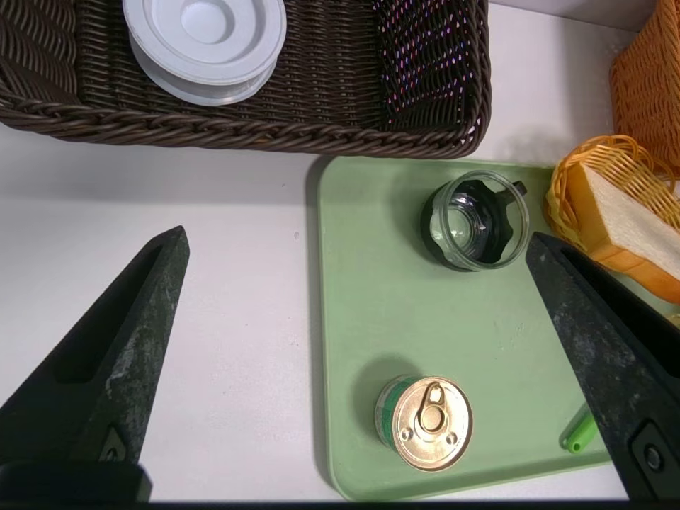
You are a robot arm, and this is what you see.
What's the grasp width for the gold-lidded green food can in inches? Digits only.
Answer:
2.8
